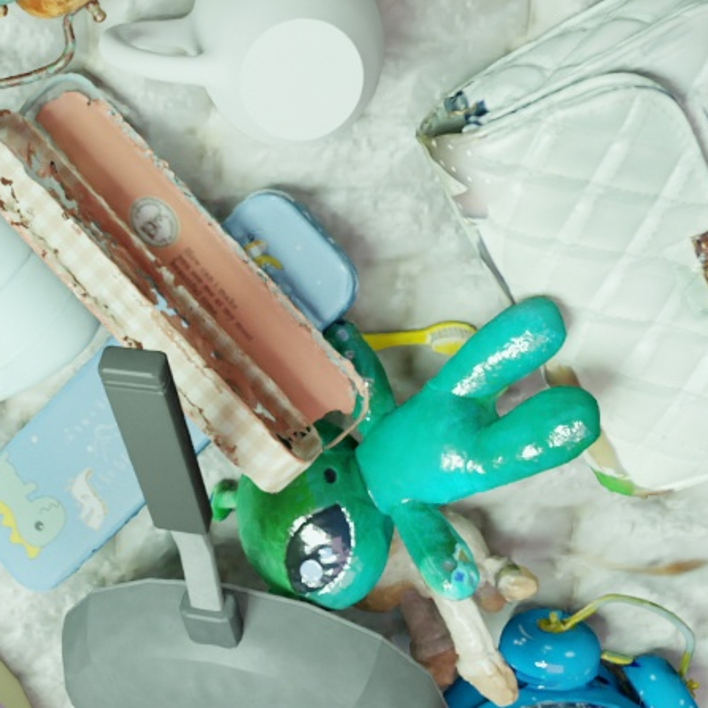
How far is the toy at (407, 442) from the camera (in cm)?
60.6
